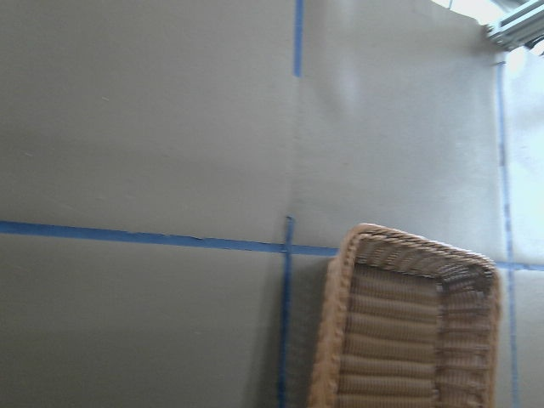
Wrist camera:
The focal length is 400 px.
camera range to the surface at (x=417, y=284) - 20.4 in
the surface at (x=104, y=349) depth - 13.4 in
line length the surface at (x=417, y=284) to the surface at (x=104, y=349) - 14.9 in
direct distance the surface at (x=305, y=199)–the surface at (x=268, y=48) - 7.3 in
